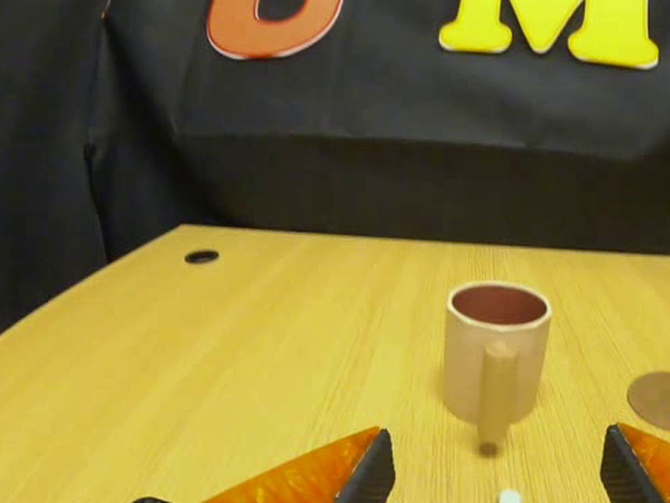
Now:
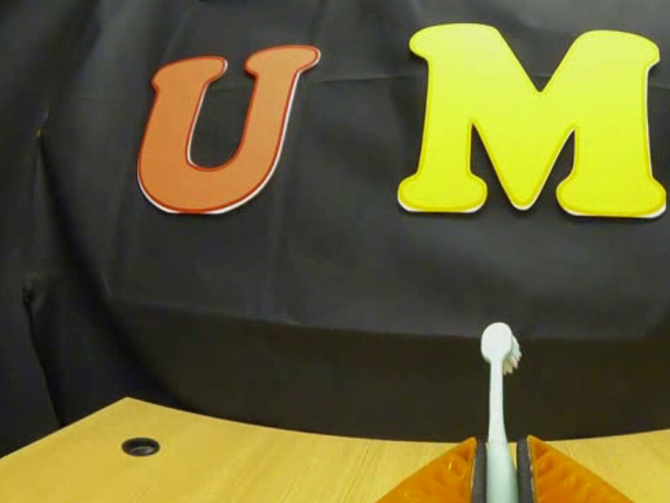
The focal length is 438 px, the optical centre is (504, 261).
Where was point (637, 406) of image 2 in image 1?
[623, 224]
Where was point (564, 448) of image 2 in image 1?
[565, 256]
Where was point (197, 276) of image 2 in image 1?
[263, 109]
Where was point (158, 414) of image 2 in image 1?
[215, 232]
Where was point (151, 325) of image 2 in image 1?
[216, 154]
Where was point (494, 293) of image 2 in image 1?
[514, 113]
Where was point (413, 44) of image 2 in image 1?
out of view
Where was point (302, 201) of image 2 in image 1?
[359, 45]
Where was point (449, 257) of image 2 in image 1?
[479, 84]
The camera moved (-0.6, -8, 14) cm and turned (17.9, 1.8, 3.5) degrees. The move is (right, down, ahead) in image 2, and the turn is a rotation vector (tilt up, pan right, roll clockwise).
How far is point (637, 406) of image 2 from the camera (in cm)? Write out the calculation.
Match in image 1: (623, 224)
Lens distortion: too large to triangulate
Estimated depth ≈ 52.6 cm
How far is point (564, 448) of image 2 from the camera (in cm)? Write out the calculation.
Match in image 1: (565, 256)
Lens distortion: too large to triangulate
Estimated depth ≈ 49.1 cm
